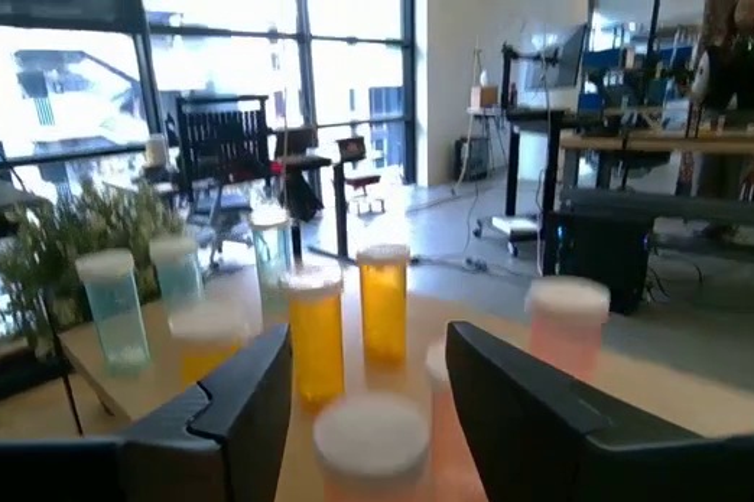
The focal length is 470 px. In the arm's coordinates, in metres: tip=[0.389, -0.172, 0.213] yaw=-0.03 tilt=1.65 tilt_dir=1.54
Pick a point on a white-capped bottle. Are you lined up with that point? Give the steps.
White-capped bottle: pixel (370, 439)
Going straight down, the gripper lands at: (380, 405)
Offset right in the image ≈ -0.004 m
Offset up in the image ≈ -0.011 m
Image right, in the arm's axes = (cos(yaw), sin(yaw)) = (cos(-0.03), sin(-0.03)) = (1.000, -0.030)
Image up, in the arm's axes = (-sin(yaw), cos(yaw)) = (0.030, 1.000)
Move = offset right · image right + offset up · image up = -0.004 · (1.000, -0.030) + (-0.011) · (0.030, 1.000) = (-0.004, -0.011) m
Goal = tip + move = (0.389, -0.172) + (-0.004, -0.011) = (0.385, -0.183) m
Length of the move = √((-0.004)² + (-0.011)²) = 0.012 m
Lined up (within 0.02 m)? 0.012 < 0.02, so yes
